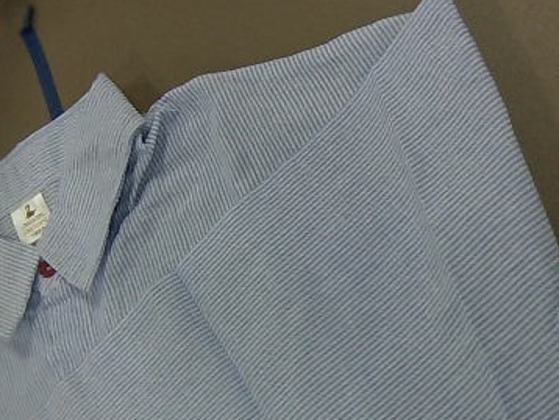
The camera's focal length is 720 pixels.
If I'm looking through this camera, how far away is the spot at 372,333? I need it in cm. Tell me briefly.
That's 32.9 centimetres.
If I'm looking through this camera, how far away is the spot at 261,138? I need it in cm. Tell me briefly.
That's 38.2 centimetres.
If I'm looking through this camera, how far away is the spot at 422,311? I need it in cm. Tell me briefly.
That's 31.8 centimetres.
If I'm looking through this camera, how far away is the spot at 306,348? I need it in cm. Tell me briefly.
That's 34.0 centimetres.
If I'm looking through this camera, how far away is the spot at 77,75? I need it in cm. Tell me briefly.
That's 45.7 centimetres.
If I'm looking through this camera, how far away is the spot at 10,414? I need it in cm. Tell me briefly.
That's 42.2 centimetres.
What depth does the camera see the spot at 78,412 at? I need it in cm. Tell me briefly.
The spot at 78,412 sits about 39.5 centimetres away.
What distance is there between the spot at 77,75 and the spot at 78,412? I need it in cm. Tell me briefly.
Around 20.0 centimetres.
